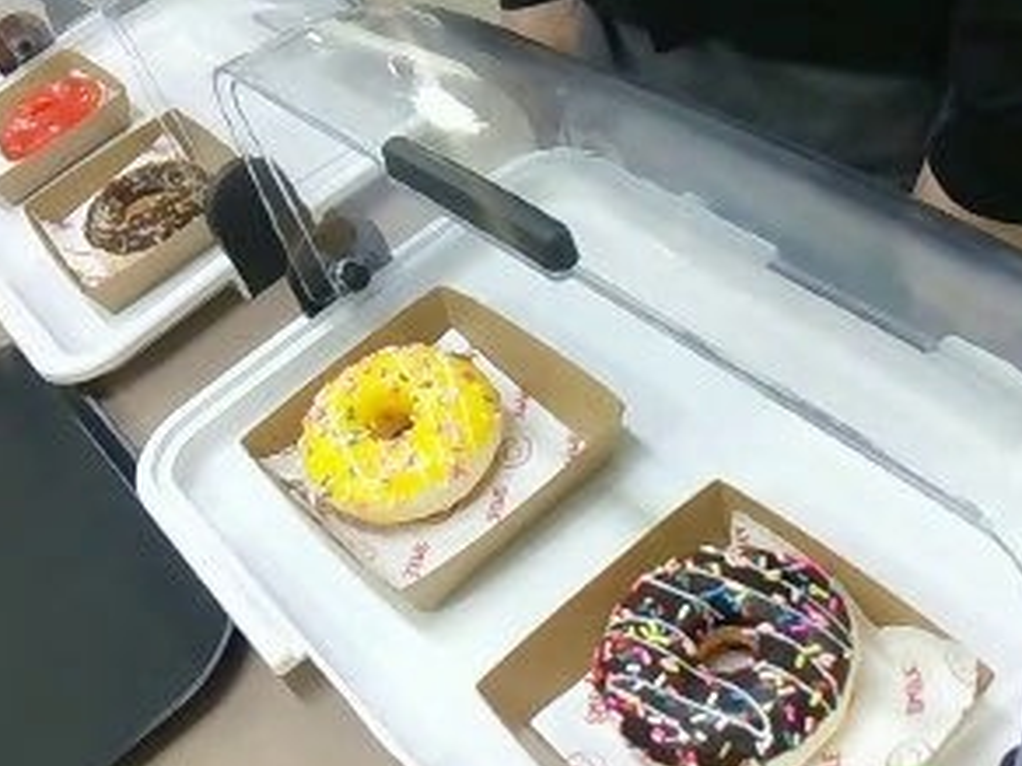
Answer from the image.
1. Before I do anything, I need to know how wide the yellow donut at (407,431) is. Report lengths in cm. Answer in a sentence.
The yellow donut at (407,431) is roughly 8.6 cm across.
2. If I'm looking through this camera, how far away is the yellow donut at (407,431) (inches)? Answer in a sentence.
The yellow donut at (407,431) has a depth from the camera of 22.2 in.
